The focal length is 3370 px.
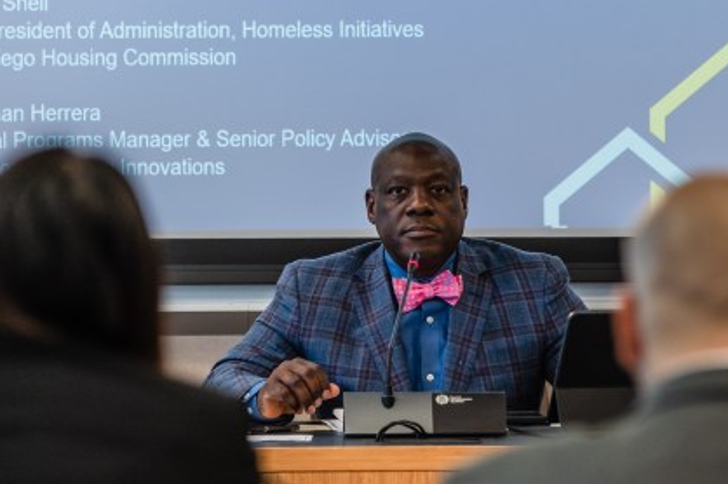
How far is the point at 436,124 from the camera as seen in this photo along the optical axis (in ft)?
30.1

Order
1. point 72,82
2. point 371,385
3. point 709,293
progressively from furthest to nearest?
1. point 72,82
2. point 371,385
3. point 709,293

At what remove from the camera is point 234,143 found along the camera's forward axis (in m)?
9.21

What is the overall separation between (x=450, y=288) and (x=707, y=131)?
1.75 metres

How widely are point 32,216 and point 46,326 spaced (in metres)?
0.10

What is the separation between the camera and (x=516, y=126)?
9212 mm

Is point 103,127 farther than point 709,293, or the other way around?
point 103,127

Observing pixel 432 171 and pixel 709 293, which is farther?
pixel 432 171

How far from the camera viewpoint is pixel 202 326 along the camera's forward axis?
9.19 m

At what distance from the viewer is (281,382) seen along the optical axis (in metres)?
6.73

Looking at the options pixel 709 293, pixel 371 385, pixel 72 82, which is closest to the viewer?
pixel 709 293

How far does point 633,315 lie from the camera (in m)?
2.80

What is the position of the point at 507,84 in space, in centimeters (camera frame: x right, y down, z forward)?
(39, -43, 920)

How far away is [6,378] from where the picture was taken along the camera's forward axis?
293cm

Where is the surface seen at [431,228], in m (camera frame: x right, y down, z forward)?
(0.15, -0.03, 7.53)

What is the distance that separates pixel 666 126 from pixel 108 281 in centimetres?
627

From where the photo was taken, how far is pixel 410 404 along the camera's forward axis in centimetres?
630

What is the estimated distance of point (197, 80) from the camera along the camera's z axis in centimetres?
919

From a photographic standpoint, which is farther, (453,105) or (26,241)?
(453,105)

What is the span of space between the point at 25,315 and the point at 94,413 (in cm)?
17

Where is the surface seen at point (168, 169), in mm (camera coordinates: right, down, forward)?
(-537, -198, 9238)

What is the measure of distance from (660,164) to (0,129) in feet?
5.92

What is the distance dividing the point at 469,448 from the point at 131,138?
351 centimetres
